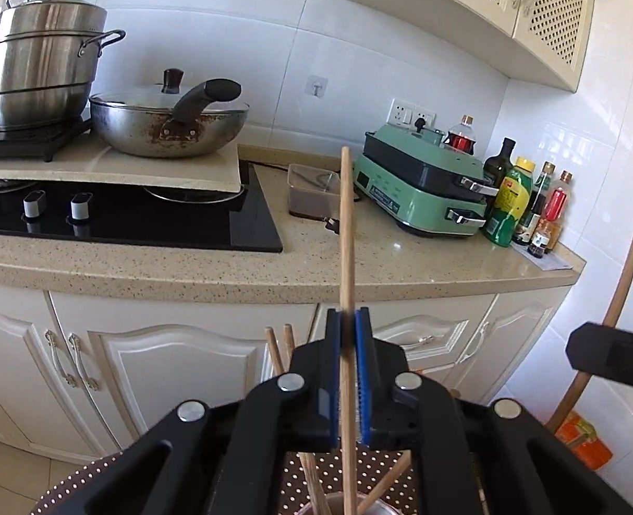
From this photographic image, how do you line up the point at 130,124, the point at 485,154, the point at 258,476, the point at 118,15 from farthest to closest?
1. the point at 485,154
2. the point at 118,15
3. the point at 130,124
4. the point at 258,476

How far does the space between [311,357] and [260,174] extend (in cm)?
71.7

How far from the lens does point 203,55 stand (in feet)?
2.239

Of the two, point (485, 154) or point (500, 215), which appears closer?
point (500, 215)

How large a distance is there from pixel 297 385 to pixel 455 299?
544mm

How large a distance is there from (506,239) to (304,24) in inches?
31.40

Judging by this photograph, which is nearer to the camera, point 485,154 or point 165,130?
point 165,130

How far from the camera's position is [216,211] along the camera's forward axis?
0.536 meters

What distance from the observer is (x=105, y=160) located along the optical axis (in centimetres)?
43.0

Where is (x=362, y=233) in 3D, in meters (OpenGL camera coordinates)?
(0.086, 0.045, -0.599)

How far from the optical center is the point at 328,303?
45.6cm

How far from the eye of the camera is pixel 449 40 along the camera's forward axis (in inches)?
30.82

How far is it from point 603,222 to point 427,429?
0.982 metres

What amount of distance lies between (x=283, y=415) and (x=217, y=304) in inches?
14.12

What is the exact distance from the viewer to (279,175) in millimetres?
787

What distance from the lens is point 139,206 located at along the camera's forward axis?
0.484 m

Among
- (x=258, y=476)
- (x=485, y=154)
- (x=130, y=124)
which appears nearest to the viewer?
(x=258, y=476)

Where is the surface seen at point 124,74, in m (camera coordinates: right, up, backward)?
(-0.531, 0.474, -0.643)

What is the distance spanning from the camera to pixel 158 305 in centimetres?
38.3

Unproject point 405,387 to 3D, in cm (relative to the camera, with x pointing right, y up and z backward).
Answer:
(2.2, -3.4, -7.6)

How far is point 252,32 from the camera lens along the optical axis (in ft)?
2.237

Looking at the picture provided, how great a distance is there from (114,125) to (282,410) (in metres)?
0.510

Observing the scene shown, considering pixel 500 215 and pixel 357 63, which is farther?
pixel 357 63
